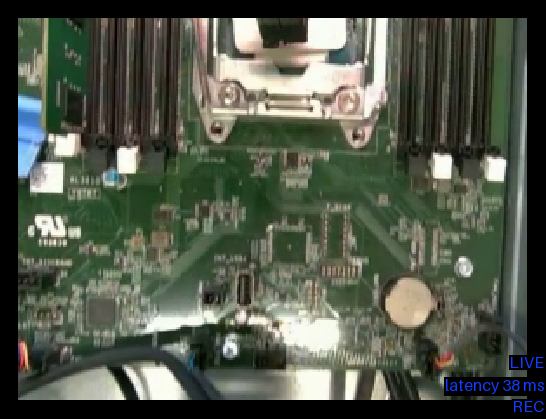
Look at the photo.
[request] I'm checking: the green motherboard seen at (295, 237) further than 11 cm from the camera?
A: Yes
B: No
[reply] A
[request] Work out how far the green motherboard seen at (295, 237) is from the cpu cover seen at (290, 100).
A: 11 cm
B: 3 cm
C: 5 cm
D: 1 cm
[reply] C
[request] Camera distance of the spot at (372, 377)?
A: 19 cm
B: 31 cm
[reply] A
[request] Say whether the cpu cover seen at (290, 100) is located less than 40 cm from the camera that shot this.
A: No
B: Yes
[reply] B
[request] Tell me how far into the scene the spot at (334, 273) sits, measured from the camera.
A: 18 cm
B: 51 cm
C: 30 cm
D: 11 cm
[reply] A
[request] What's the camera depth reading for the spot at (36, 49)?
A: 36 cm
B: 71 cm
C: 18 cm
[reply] C
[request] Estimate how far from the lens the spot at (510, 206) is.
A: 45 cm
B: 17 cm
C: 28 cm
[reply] B
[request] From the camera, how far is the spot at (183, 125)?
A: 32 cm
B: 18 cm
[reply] B
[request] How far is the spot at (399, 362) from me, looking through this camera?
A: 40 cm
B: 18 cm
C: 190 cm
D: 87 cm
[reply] B
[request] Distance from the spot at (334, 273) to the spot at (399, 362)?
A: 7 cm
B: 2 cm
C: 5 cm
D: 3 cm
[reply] C
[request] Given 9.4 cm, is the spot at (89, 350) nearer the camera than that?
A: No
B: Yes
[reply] A
